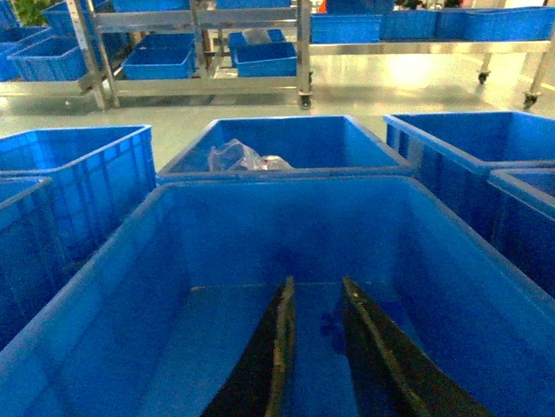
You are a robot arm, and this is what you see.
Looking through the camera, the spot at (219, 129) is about 862 millimeters away.
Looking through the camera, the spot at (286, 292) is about 93 millimeters away.
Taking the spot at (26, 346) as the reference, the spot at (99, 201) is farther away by 439 millimeters.
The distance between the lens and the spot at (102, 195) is 644 millimeters.
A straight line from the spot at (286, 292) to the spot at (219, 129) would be 821 millimeters long.
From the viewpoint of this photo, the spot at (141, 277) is 343 millimeters away.
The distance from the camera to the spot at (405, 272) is 428 millimeters.
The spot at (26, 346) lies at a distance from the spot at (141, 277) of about 150 millimeters.
